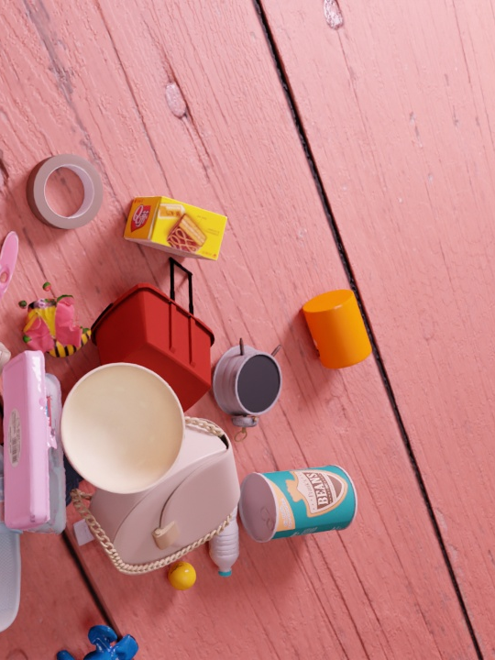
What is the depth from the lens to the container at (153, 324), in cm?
111.3
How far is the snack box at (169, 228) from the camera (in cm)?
111.2
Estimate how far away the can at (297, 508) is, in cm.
124.7
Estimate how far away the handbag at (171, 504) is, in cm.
110.8
